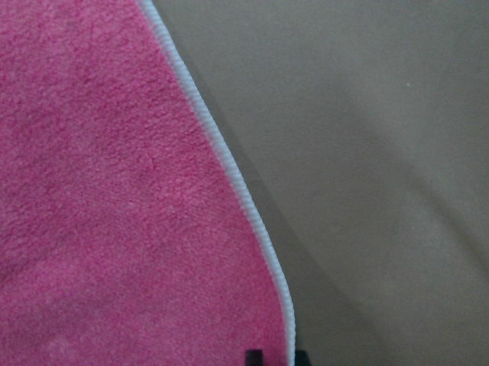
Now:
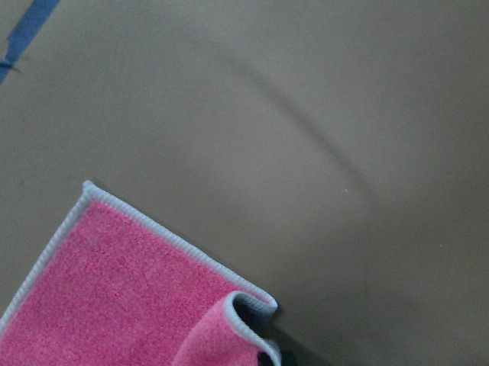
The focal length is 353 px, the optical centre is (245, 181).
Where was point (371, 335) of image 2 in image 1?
[380, 304]
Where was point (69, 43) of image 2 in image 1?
out of view
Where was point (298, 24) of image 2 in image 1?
out of view
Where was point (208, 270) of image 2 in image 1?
[205, 136]
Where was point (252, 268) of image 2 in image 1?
[258, 155]
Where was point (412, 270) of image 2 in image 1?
[461, 230]
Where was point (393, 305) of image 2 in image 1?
[423, 271]
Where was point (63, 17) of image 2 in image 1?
out of view
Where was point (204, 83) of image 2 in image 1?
out of view
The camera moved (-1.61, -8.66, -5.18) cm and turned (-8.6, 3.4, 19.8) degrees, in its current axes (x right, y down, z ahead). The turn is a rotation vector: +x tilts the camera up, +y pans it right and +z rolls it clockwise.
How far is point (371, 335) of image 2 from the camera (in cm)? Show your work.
In image 1: (380, 304)
Lens distortion: small
Without the rotation = (380, 304) rotated by (8.6, -3.4, -19.8) degrees = (376, 200)
Shift in y = 200 - 335 = -135 px
Pixels from centre = 200 - 181 = 19 px
Depth = (focal length · move down - pixels from centre · move ahead) / shift = (353 · (-8.66) - 19 · (-5.18)) / (-135) = (-3056.98 - (-98.42)) / (-135) = -2958.56 / (-135) = 21.9 cm
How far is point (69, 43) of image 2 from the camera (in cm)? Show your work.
In image 1: out of view, so can't triangulate
Depth by eye ≈ 18.3 cm
